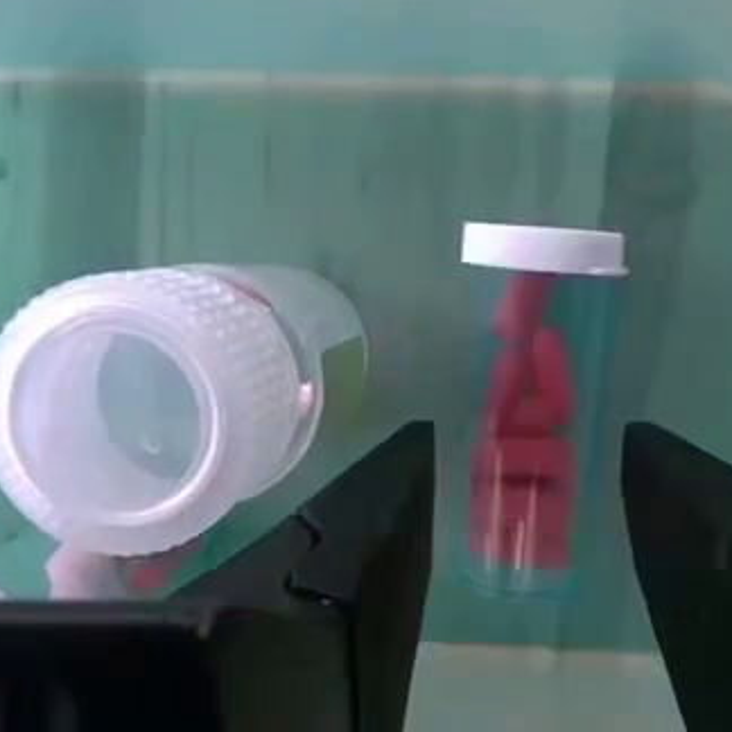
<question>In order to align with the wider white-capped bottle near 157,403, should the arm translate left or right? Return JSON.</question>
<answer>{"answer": "left"}</answer>
